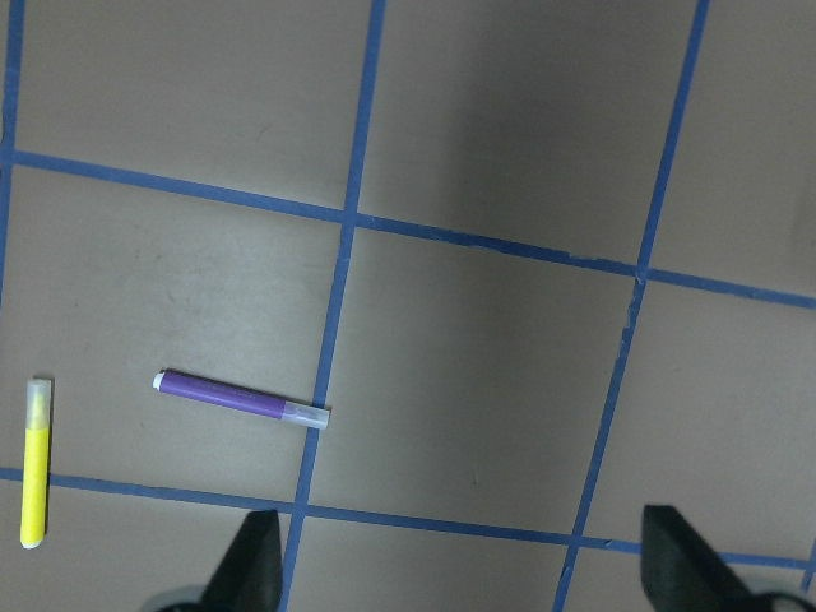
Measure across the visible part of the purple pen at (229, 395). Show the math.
Actual size ≈ 13.4 cm
Edge pixels: (155, 378), (327, 419)
Size in pixels = √((327 - 155)² + (419 - 378)²) = 177 px
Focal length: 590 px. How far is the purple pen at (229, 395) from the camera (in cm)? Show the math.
Depth = focal length × actual size / size in pixels = 590 × 13.4 / 177 = 44.7 cm
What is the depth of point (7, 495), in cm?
45.6
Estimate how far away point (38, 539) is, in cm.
45.9
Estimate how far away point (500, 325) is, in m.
0.48
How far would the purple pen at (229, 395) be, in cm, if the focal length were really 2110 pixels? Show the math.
Depth = focal length × actual size / size in pixels = 2110 × 13.4 / 177 = 159.7 cm
